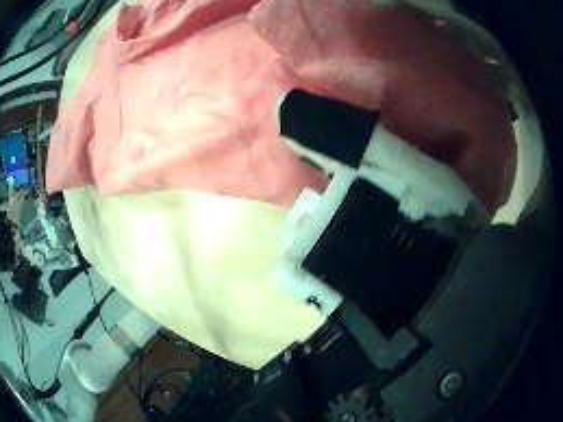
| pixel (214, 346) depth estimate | 23.4 cm |
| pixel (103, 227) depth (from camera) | 20.3 cm |
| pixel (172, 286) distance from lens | 19.3 cm |
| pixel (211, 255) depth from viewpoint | 15.4 cm |
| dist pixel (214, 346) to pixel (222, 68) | 39.9 cm |
